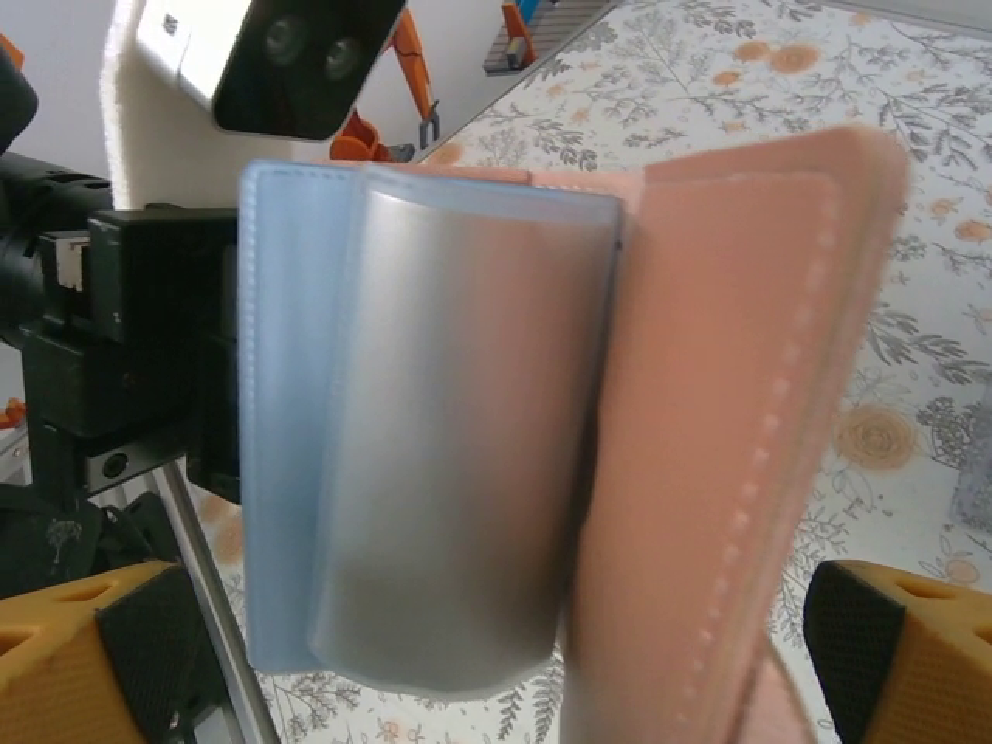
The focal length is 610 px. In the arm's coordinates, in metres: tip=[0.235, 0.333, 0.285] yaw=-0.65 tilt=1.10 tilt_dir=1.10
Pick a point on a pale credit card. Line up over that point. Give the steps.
Pale credit card: at (450, 434)
Where the gripper would land: (501, 593)
Offset right in the picture ≈ 0.000 m
Offset up in the picture ≈ 0.016 m
Picture right, in the arm's axes = (cos(yaw), sin(yaw)) = (cos(-0.65), sin(-0.65)) = (0.796, -0.605)
Picture up, in the arm's axes = (-sin(yaw), cos(yaw)) = (0.605, 0.796)
Move = offset right · picture right + offset up · picture up = 0.000 · (0.796, -0.605) + 0.016 · (0.605, 0.796) = (0.010, 0.013) m
Goal = tip + move = (0.235, 0.333) + (0.010, 0.013) = (0.245, 0.346) m
Length of the move = √(0.010² + 0.013²) = 0.016 m
Already lined up (within 0.02 m)? 0.016 < 0.02, so yes
